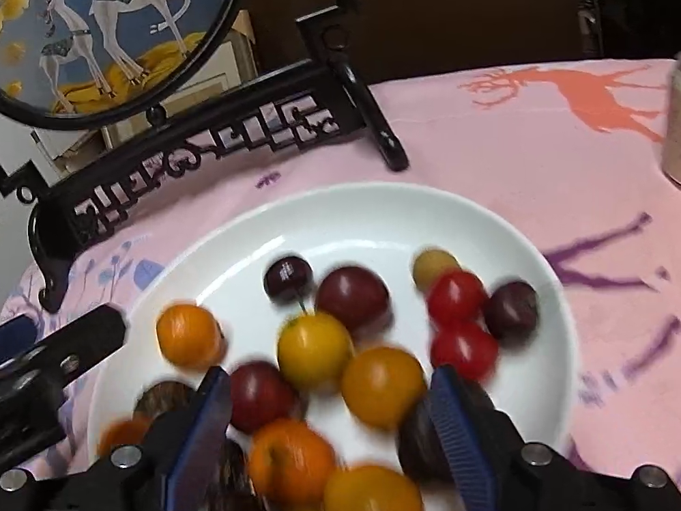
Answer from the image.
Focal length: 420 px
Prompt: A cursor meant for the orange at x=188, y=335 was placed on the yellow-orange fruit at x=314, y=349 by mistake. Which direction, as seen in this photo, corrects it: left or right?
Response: left

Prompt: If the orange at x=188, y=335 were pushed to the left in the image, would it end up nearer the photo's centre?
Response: no

